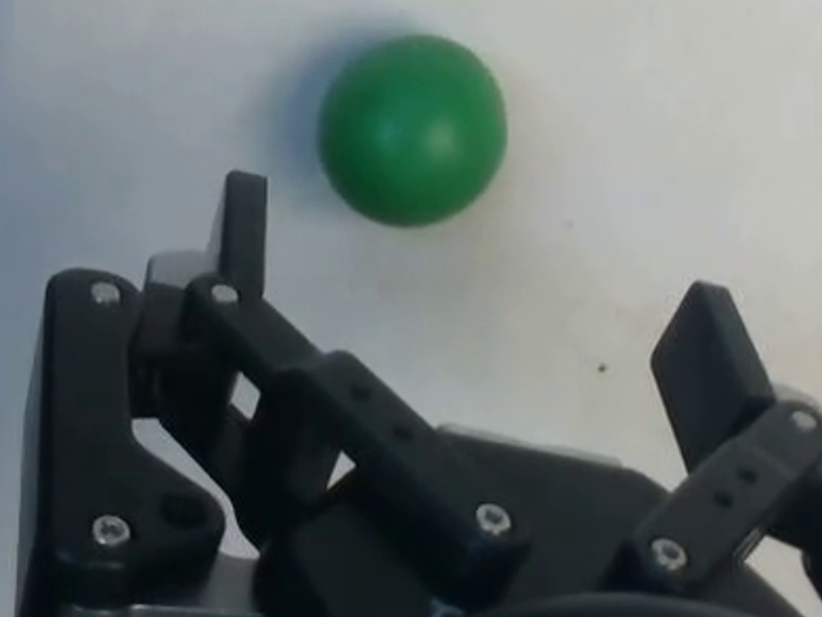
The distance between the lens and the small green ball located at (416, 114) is two hundred ninety-one millimetres.
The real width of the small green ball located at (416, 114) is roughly forty-four millimetres.
